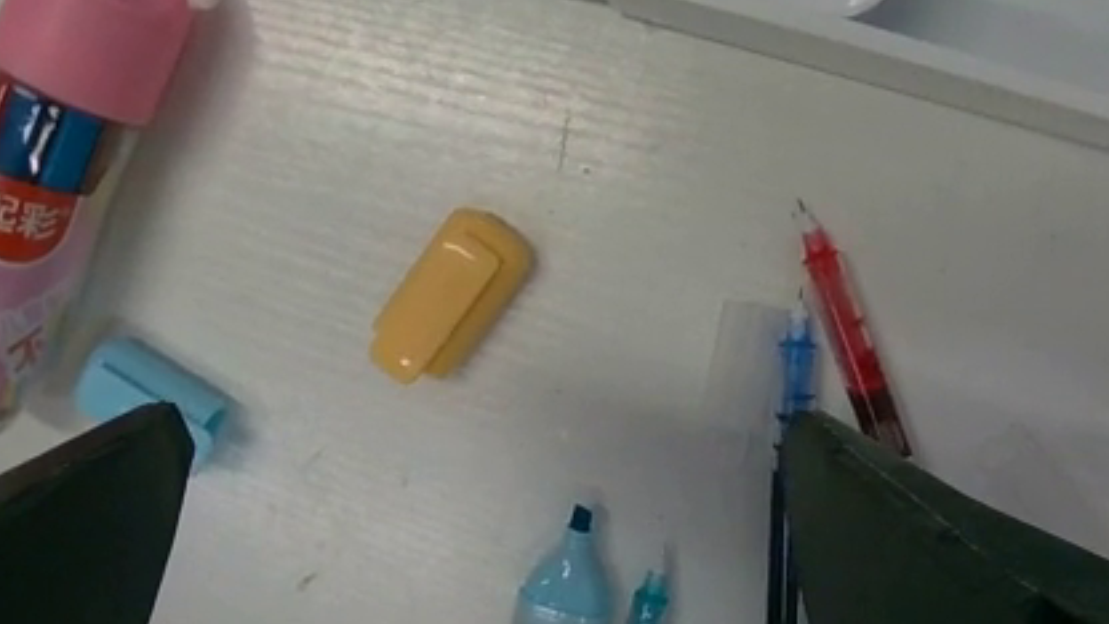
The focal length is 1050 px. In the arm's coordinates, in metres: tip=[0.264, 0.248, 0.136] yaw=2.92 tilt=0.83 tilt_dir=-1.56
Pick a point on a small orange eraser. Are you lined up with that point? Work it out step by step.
Small orange eraser: pixel (462, 281)
Where the gripper would land, going straight down: (613, 349)
Offset right in the picture ≈ -0.035 m
Offset up in the picture ≈ 0.017 m
Picture right, in the arm's axes = (cos(yaw), sin(yaw)) = (cos(2.92), sin(2.92)) = (-0.976, 0.220)
Picture up, in the arm's axes = (-sin(yaw), cos(yaw)) = (-0.220, -0.976)
Move = offset right × picture right + offset up × picture up = -0.035 × (-0.976, 0.220) + 0.017 × (-0.220, -0.976) = (0.030, -0.024) m
New position = tip + move = (0.264, 0.248) + (0.030, -0.024) = (0.294, 0.224) m
Distance to move = √(0.030² + (-0.024)²) = 0.038 m
Lined up (within 0.02 m)? 0.038 ≥ 0.02, so no
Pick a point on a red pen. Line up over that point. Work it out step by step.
Red pen: pixel (849, 334)
Where the gripper would land, going straight down: (613, 349)
Offset right in the picture ≈ 0.056 m
Offset up in the picture ≈ 0.005 m
Picture right, in the arm's axes = (cos(yaw), sin(yaw)) = (cos(2.92), sin(2.92)) = (-0.976, 0.220)
Picture up, in the arm's axes = (-sin(yaw), cos(yaw)) = (-0.220, -0.976)
Move = offset right × picture right + offset up × picture up = 0.056 × (-0.976, 0.220) + 0.005 × (-0.220, -0.976) = (-0.056, 0.007) m
New position = tip + move = (0.264, 0.248) + (-0.056, 0.007) = (0.208, 0.255) m
Distance to move = √((-0.056)² + 0.007²) = 0.056 m
Lined up before moving (within 0.02 m)? 0.056 ≥ 0.02, so no
